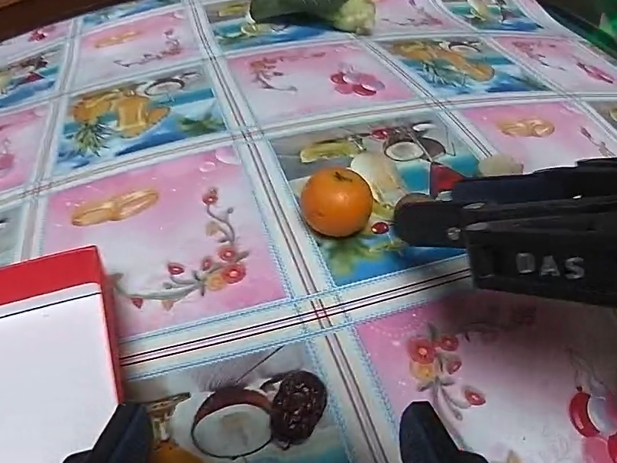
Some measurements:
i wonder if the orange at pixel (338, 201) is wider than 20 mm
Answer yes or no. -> yes
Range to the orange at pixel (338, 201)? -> 21.5 cm
